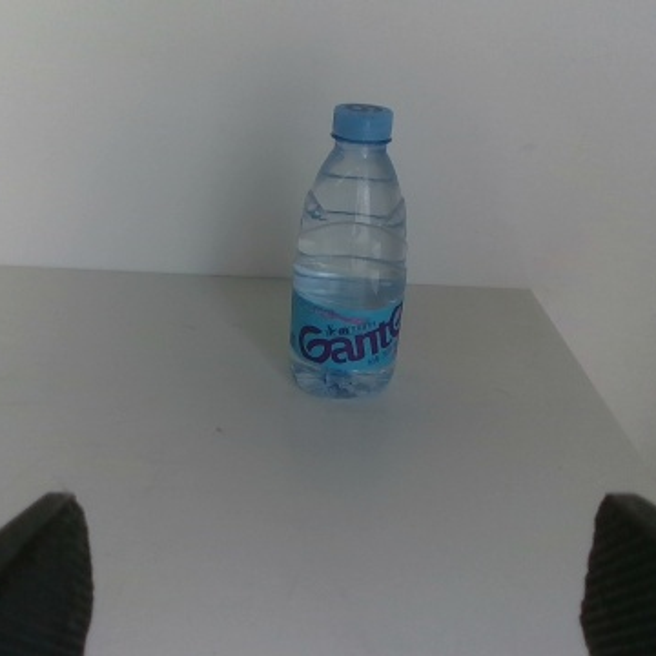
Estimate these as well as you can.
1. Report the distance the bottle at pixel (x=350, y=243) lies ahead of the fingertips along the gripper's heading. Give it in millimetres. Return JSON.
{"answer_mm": 357}
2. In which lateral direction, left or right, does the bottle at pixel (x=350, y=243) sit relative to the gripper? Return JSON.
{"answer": "right"}
